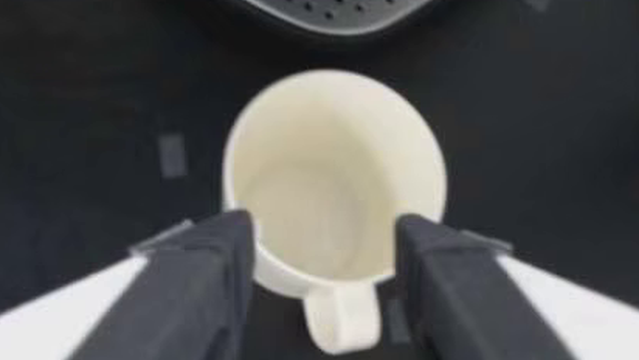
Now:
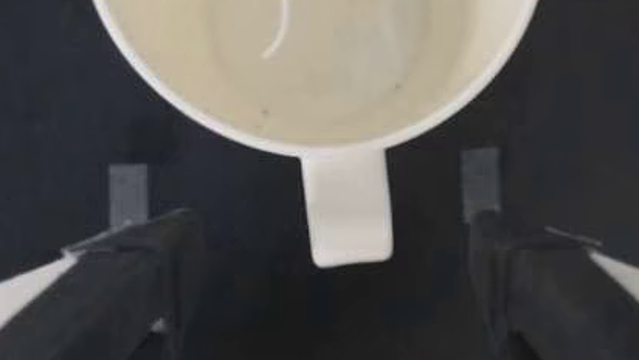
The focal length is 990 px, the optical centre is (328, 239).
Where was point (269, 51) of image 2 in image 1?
[273, 247]
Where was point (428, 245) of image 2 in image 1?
[373, 357]
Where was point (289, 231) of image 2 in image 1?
[291, 353]
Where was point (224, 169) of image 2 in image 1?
[250, 318]
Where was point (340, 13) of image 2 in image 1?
[312, 224]
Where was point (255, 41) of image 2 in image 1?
[264, 241]
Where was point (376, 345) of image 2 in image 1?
out of view
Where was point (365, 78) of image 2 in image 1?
[329, 260]
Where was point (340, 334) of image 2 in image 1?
out of view
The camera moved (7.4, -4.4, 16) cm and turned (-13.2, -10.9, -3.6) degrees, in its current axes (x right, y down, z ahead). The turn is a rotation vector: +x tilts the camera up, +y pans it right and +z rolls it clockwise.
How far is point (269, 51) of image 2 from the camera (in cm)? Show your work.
In image 1: (273, 247)
Lens distortion: small
Corrected for the turn = (273, 247) rotated by (13.2, 10.9, 3.6) degrees = (471, 16)
Disparity in x = 471 − 269 = 202 px
Pixels from centre = 471 − 328 = 143 px
Depth = (focal length × move right − pixels from centre × move ahead) / disparity = (990 × 7.4 − 143 × 16) / 202 = (7326 − 2288) / 202 = 5038 / 202 = 24.9 cm
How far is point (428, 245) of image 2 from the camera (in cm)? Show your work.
In image 1: (373, 357)
Lens distortion: small
Corrected for the turn = (373, 357) rotated by (13.2, 10.9, 3.6) degrees = (566, 136)
Disparity in x = 566 − 428 = 138 px
Pixels from centre = 566 − 328 = 238 px
Depth = (focal length × move right − pixels from centre × move ahead) / disparity = (990 × 7.4 − 238 × 16) / 138 = (7326 − 3808) / 138 = 3518 / 138 = 25.5 cm
